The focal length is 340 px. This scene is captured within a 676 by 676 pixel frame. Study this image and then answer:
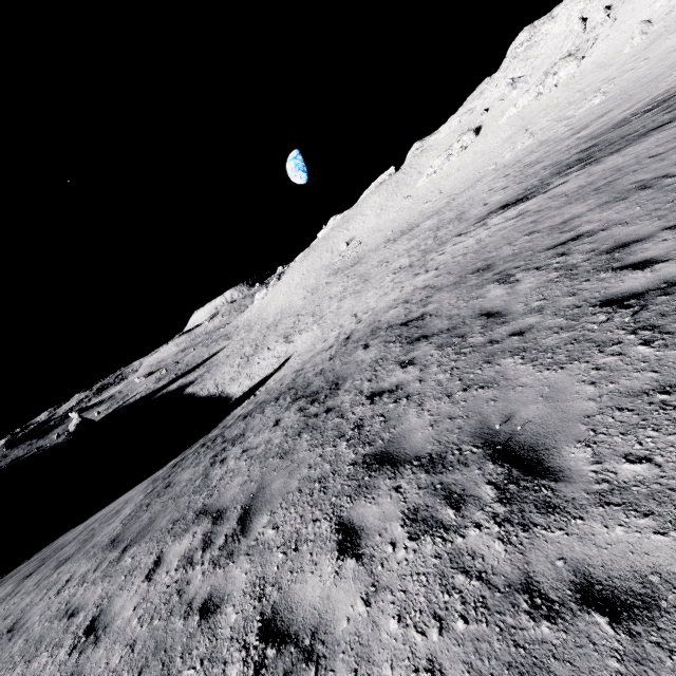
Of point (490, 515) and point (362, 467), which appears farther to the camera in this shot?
point (362, 467)

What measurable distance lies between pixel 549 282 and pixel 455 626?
20.3 ft

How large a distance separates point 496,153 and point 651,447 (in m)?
54.8

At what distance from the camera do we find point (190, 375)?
7544 cm

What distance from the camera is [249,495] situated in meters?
5.98

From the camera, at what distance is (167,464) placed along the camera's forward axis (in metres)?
25.5

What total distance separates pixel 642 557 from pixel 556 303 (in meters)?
4.47

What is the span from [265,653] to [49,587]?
8.74 metres

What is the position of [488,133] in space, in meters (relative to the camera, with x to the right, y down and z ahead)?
(23.64, -32.11, 53.09)

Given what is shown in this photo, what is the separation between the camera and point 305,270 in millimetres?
77875

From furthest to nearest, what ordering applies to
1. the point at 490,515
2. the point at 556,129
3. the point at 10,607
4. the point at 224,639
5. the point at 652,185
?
the point at 556,129, the point at 10,607, the point at 652,185, the point at 224,639, the point at 490,515

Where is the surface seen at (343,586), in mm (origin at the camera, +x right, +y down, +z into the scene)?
(55, 2341, 3182)

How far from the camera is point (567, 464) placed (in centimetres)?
296

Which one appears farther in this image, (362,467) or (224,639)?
(362,467)

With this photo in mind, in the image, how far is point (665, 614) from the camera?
6.12 feet

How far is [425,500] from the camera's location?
352 centimetres

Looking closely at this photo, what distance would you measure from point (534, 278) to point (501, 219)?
12.5 m

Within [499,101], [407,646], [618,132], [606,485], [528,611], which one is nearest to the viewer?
[528,611]

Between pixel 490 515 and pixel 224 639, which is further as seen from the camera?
pixel 224 639

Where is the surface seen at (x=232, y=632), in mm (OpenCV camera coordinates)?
(-1087, 3043, 3496)

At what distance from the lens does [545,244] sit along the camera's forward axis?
350 inches

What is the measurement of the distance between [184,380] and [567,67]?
8266 cm

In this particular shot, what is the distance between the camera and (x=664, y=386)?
309cm
